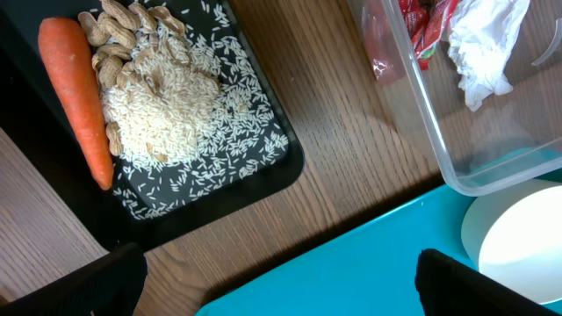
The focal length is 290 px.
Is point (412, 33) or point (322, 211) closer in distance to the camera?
point (412, 33)

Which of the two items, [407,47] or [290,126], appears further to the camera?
[290,126]

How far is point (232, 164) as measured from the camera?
0.258 m

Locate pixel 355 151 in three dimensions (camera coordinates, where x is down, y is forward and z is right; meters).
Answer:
(-0.007, 0.262, 0.067)

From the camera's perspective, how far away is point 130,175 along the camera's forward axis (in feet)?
0.846

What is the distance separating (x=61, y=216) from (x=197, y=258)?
0.445 ft

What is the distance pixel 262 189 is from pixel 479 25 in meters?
0.210

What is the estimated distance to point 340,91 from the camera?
0.245m

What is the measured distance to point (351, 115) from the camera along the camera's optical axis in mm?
252

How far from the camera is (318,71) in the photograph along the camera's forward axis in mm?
239

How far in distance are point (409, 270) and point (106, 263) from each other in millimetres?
305

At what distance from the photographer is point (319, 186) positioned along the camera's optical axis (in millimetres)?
272

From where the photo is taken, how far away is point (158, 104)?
0.225 meters

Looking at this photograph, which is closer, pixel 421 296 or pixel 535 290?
pixel 421 296

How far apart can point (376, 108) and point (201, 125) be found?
0.498 ft

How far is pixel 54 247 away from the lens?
28.4 cm

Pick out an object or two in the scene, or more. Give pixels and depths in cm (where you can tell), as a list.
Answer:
- carrot (78, 96): 21.1 cm
- clear tub (457, 150)
- black tray (273, 167): 25.9 cm
- red wrapper (420, 25): 20.7 cm

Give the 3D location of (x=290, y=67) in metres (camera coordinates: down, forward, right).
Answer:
(-0.076, 0.237, 0.007)
